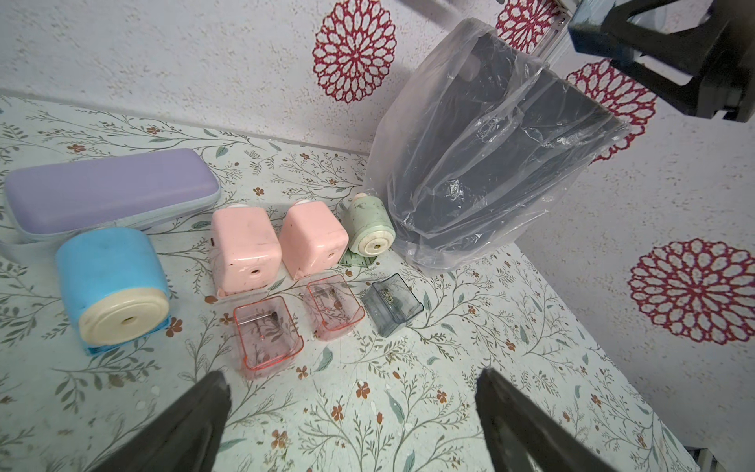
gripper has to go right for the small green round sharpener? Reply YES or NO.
YES
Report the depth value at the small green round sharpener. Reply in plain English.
That's 324 mm.
